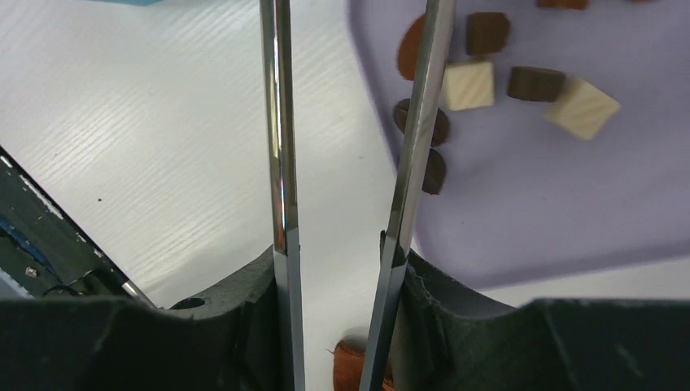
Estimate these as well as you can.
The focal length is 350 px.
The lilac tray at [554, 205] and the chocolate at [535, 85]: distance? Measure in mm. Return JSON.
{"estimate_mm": 85}
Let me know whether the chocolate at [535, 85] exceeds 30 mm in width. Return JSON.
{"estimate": false}
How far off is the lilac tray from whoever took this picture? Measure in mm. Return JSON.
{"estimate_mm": 223}
